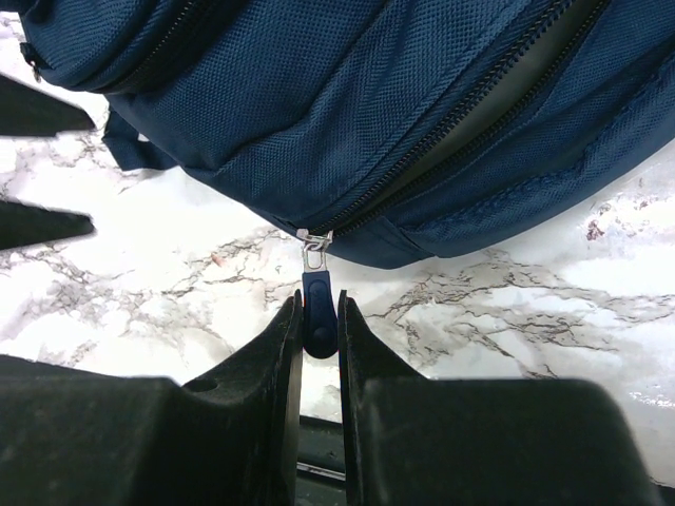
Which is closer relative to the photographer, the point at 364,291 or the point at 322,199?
the point at 322,199

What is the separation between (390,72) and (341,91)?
0.014m

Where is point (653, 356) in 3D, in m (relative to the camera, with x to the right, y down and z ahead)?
(0.135, 0.044, 0.177)

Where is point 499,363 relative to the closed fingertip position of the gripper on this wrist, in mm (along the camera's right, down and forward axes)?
(84, 33, 53)

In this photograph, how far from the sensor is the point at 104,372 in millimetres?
319

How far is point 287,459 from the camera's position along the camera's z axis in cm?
8.9

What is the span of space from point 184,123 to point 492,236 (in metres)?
0.118

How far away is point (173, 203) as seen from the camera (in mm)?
302

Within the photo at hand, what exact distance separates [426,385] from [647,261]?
0.194 meters

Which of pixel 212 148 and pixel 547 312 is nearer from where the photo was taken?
pixel 212 148

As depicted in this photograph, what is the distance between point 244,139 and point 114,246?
25.7 centimetres

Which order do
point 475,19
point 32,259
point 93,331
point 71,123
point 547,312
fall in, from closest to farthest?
point 475,19 → point 71,123 → point 547,312 → point 93,331 → point 32,259

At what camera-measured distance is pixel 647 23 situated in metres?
0.115

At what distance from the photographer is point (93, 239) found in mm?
336

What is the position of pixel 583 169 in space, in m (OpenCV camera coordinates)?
(0.084, -0.030, 0.142)

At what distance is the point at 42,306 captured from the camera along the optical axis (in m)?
0.358

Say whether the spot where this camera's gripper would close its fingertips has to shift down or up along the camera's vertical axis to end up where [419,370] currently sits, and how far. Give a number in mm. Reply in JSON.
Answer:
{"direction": "down", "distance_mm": 41}

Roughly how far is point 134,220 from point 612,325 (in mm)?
317

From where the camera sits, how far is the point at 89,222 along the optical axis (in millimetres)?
119

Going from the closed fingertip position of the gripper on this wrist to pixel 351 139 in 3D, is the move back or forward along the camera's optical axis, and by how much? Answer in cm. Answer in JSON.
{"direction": "back", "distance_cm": 3.2}

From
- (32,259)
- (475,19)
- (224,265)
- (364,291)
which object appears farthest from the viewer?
(32,259)

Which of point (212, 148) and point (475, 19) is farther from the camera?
point (212, 148)

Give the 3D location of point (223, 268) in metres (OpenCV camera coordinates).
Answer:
(-0.079, 0.009, 0.278)

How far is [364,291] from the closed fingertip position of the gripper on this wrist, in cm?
8.8

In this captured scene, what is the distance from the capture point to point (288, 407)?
0.090 metres

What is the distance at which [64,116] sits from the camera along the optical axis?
0.389 ft
